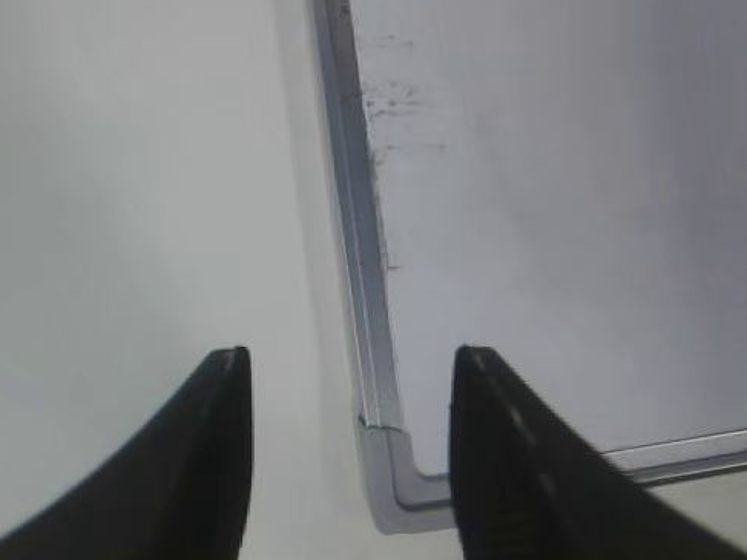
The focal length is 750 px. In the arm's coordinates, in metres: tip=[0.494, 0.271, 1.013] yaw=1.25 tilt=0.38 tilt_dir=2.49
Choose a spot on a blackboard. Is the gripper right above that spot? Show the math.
Blackboard: at (585, 168)
Going straight down, the gripper lands at: (282, 272)
Gap right in the picture: about 0.135 m
Gap up in the picture: about 0.047 m
Picture right, in the arm's axes = (cos(yaw), sin(yaw)) = (cos(1.25), sin(1.25)) = (0.315, 0.949)
Picture up, in the arm's axes = (-sin(yaw), cos(yaw)) = (-0.949, 0.315)
Move = gap right * picture right + gap up * picture up = 0.135 * (0.315, 0.949) + 0.047 * (-0.949, 0.315) = (-0.002, 0.143) m
New position = tip + move = (0.494, 0.271) + (-0.002, 0.143) = (0.492, 0.414) m
Distance to move = sqrt((-0.002)^2 + 0.143^2) = 0.143 m
Lined up (within 0.02 m)? 0.143 >= 0.02, so no
